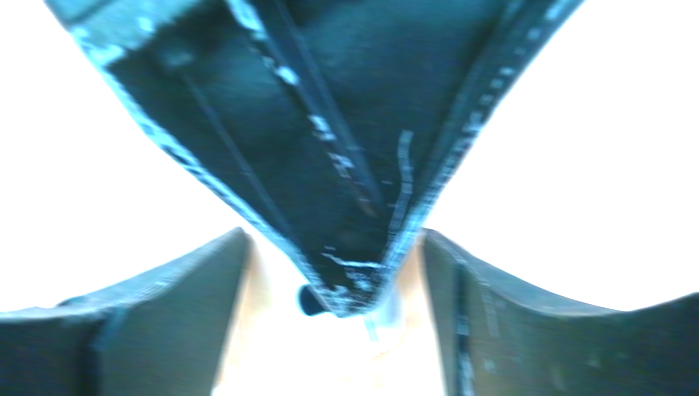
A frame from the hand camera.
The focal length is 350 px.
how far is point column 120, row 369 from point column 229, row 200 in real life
Approximately 38 mm.
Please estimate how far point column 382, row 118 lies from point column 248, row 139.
24 mm
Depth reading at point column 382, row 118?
Close to 62 mm.
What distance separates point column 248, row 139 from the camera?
63 mm, roughly.
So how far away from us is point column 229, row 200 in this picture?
About 70 mm.
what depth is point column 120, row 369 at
68 mm or so.
